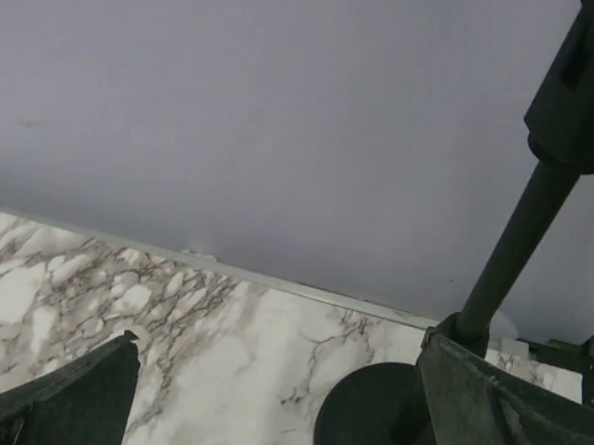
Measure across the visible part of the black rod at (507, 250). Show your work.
Actual size ≈ 1.0 cm
Opposite edges: (497, 244), (526, 262)
Size in pixels = √((526 - 497)² + (262 - 244)²) = 34 px
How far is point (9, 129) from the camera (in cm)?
39.7
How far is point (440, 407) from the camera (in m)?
0.132
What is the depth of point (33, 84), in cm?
35.1
